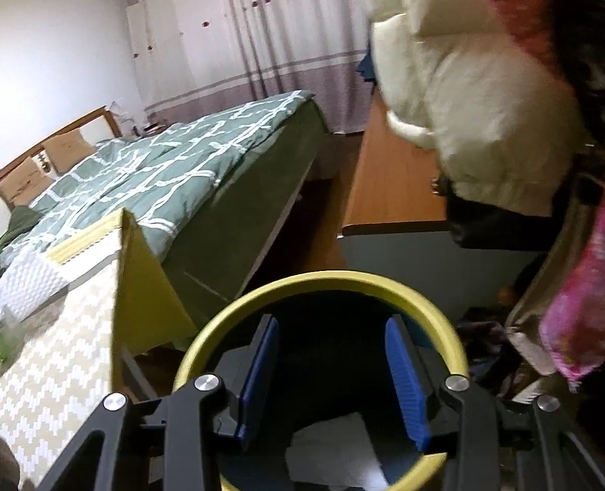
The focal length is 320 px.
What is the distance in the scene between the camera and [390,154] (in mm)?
844

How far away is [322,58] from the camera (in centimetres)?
252.5

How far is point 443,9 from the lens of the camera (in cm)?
14.8

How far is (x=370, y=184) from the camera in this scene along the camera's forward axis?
730 mm

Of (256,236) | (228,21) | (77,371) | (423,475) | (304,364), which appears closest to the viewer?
(423,475)

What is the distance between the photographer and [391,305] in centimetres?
28.2

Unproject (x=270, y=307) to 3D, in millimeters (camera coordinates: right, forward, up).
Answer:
(-34, 321, -64)

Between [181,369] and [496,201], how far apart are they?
30.0 cm

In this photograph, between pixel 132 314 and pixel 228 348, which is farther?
pixel 132 314

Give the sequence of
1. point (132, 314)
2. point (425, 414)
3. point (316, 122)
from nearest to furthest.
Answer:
point (425, 414) < point (132, 314) < point (316, 122)

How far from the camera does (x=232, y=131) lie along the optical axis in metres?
1.457

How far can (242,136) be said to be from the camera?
1349 millimetres

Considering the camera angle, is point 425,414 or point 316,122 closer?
point 425,414

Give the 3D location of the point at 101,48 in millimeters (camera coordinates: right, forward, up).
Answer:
(-2231, 2369, 2105)

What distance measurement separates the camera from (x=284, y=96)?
2013 millimetres

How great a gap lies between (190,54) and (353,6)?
5.690 ft

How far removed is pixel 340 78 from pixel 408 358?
2.954 m

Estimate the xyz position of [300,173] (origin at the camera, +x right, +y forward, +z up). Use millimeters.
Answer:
(-13, 1677, 392)

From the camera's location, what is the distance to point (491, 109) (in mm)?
157

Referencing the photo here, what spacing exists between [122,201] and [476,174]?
122.7 cm

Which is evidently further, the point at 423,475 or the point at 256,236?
the point at 256,236

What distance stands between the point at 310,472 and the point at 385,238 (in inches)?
17.09

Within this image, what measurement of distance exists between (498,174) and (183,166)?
1247 mm
